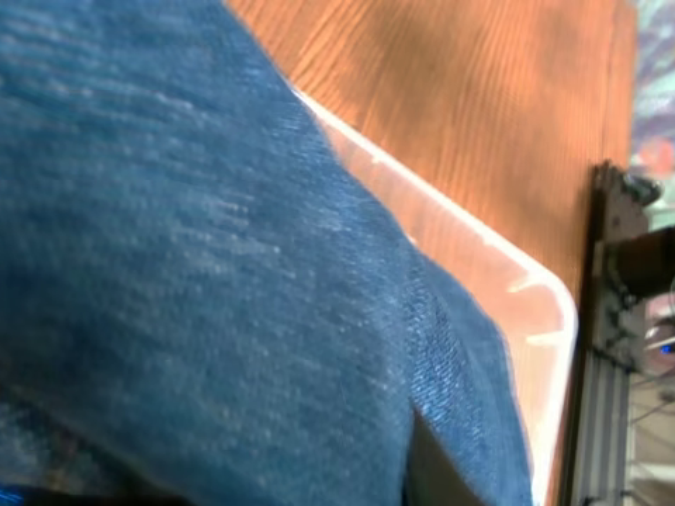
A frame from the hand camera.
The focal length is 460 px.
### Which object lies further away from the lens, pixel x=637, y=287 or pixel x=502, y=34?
Pixel x=502, y=34.

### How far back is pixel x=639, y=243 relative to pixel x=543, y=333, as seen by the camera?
Approximately 15.1 centimeters.

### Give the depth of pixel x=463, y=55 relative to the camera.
Approximately 52.3 centimeters.

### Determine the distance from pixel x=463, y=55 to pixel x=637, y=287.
Approximately 31.0 centimeters.

